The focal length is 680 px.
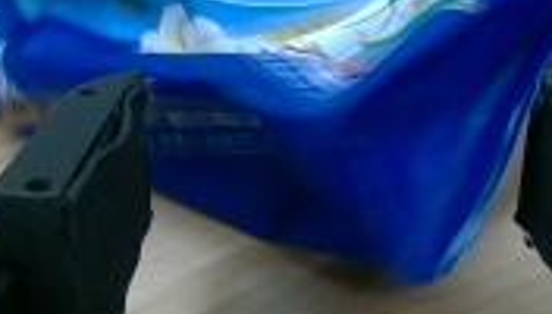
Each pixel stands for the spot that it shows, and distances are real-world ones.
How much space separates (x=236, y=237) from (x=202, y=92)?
4.5cm

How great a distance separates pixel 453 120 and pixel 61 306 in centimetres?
6.0

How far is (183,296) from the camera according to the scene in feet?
0.43

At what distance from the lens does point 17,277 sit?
0.234ft

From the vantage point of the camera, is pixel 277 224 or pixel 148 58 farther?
pixel 277 224

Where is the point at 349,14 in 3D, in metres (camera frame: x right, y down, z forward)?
(0.012, -0.022, 0.106)

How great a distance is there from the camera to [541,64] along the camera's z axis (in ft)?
0.34

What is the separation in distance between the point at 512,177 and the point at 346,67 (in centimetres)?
5.1

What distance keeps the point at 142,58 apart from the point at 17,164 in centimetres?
3.4

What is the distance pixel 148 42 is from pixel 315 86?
0.04 meters

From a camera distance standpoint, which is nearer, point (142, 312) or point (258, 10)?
point (258, 10)

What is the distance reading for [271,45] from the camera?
10.3 centimetres

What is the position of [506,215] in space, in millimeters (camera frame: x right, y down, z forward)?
(45, 11, 134)

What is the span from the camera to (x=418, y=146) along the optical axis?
0.10 meters

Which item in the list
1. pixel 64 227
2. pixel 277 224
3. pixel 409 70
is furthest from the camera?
pixel 277 224

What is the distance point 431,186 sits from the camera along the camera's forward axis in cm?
10.0

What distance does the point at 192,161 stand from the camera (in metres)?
0.12

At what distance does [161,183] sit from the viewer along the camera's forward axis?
133 millimetres

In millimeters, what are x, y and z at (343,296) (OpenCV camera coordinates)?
(13, 26, 130)

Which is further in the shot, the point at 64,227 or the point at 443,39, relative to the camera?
the point at 443,39

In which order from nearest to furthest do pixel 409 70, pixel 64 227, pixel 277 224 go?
pixel 64 227 → pixel 409 70 → pixel 277 224

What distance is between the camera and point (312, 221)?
4.76 inches
